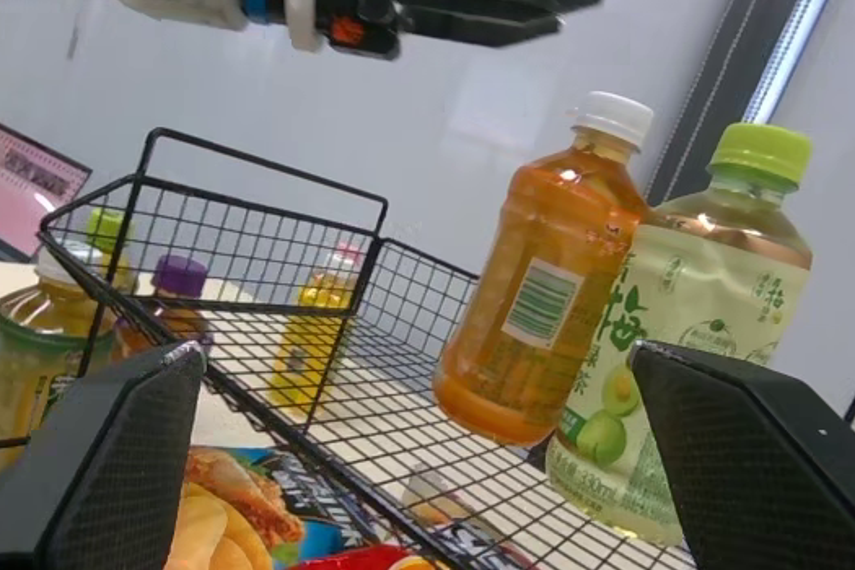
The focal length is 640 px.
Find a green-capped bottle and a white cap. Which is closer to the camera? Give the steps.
Green-capped bottle: at (719, 263), depth ≈ 20.5 cm
White cap: at (609, 113), depth ≈ 26.5 cm
Compare the depths: 20.5 < 26.5
Answer: green-capped bottle
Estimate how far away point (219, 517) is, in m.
0.275
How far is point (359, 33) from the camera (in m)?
0.282
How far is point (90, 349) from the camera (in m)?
0.329
